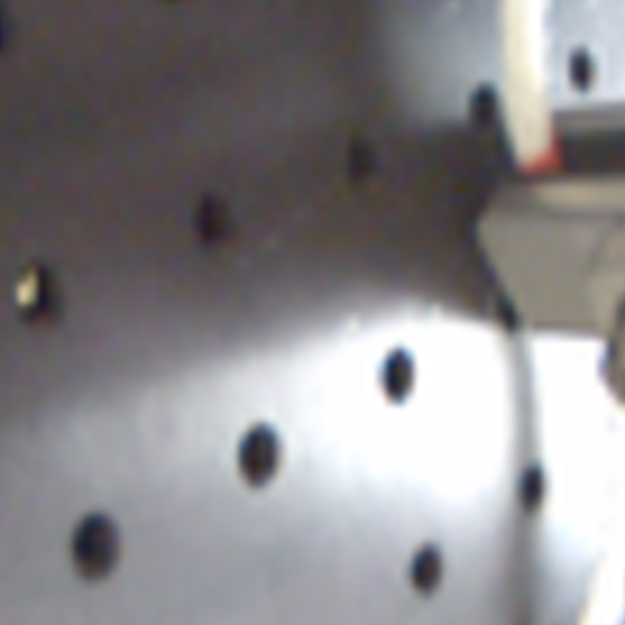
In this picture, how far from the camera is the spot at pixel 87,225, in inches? 4.4 inches.
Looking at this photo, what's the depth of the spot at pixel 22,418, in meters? 0.109 meters.
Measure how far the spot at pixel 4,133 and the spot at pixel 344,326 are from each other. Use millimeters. 52 millimeters.
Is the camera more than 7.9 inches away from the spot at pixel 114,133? No.
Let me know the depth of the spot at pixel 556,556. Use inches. 6.4 inches.
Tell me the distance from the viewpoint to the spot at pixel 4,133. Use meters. 0.106 meters.
